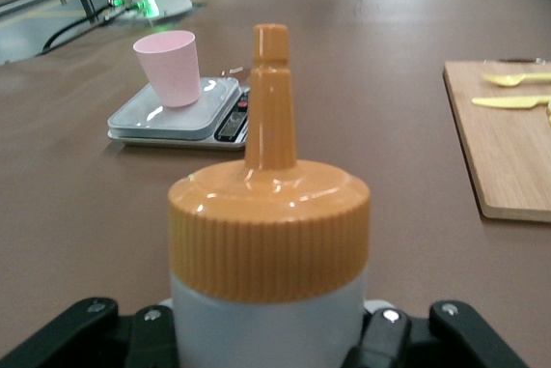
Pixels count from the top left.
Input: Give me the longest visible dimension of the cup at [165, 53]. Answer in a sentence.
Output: It's about 104 millimeters long.
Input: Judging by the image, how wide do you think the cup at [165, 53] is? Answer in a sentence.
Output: It's about 66 millimeters across.
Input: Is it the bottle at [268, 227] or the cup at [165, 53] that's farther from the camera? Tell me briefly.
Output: the cup
